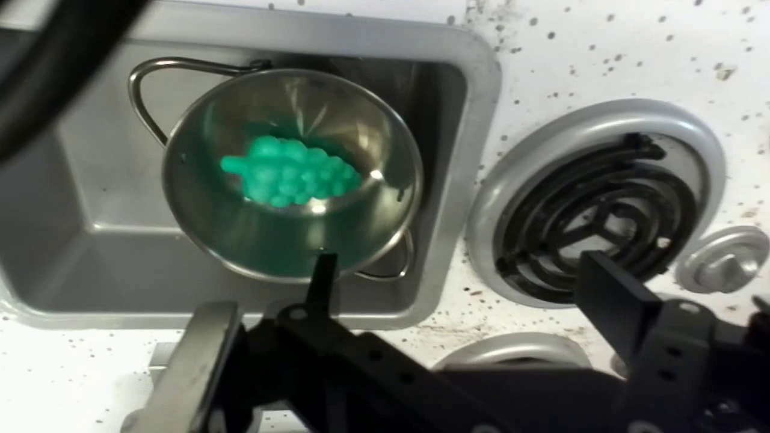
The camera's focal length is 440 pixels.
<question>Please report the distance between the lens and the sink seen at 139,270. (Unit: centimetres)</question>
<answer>It's roughly 29.3 cm from the lens.</answer>
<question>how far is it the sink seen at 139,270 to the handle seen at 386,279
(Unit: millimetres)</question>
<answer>Best guess: 167 mm.</answer>
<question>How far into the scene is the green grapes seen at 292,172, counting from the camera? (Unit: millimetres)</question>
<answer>That's 220 mm.</answer>
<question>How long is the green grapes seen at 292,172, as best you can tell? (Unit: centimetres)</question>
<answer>close to 7.1 cm</answer>
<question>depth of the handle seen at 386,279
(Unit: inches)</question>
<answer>It's roughly 10.2 in from the lens.</answer>
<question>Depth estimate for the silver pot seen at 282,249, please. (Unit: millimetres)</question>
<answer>Around 244 mm.</answer>
